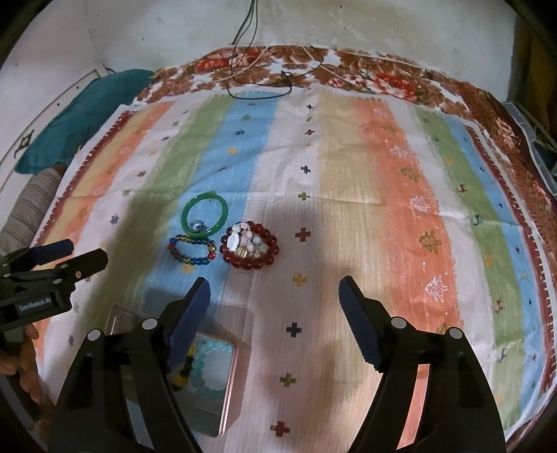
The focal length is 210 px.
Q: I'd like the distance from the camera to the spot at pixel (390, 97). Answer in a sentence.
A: It's 486 mm away.
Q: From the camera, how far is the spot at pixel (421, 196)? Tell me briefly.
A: Roughly 294 mm.
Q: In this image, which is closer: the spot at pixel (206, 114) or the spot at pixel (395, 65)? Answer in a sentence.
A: The spot at pixel (206, 114) is closest.
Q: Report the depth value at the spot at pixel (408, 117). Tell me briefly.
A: Maybe 430 mm.
